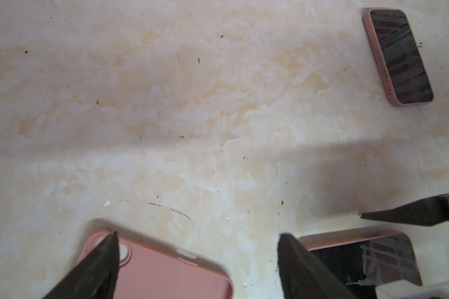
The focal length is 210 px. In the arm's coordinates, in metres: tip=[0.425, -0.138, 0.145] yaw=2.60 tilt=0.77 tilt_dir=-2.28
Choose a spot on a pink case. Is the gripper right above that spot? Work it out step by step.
Pink case: pixel (164, 285)
Where the gripper would land: (176, 217)
Error right in the picture ≈ -0.009 m
Error up in the picture ≈ -0.058 m
Picture right, in the arm's axes = (cos(yaw), sin(yaw)) = (cos(2.60), sin(2.60)) = (-0.857, 0.516)
Picture up, in the arm's axes = (-sin(yaw), cos(yaw)) = (-0.516, -0.857)
Move = error right · picture right + error up · picture up = -0.009 · (-0.857, 0.516) + (-0.058) · (-0.516, -0.857) = (0.038, 0.045) m
New position = tip + move = (0.425, -0.138) + (0.038, 0.045) = (0.463, -0.093) m
Distance to move = √(0.038² + 0.045²) = 0.059 m
Lined up (within 0.02 m)? 0.059 ≥ 0.02, so no
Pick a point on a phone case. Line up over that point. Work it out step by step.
Phone case: pixel (389, 88)
Where the gripper would land: (176, 217)
Error right in the picture ≈ 0.301 m
Error up in the picture ≈ 0.158 m
Picture right, in the arm's axes = (cos(yaw), sin(yaw)) = (cos(2.60), sin(2.60)) = (-0.857, 0.516)
Picture up, in the arm's axes = (-sin(yaw), cos(yaw)) = (-0.516, -0.857)
Move = error right · picture right + error up · picture up = 0.301 · (-0.857, 0.516) + 0.158 · (-0.516, -0.857) = (-0.339, 0.020) m
New position = tip + move = (0.425, -0.138) + (-0.339, 0.020) = (0.086, -0.118) m
Distance to move = √((-0.339)² + 0.020²) = 0.340 m
Lined up to begin with (within 0.02 m)? 0.340 ≥ 0.02, so no
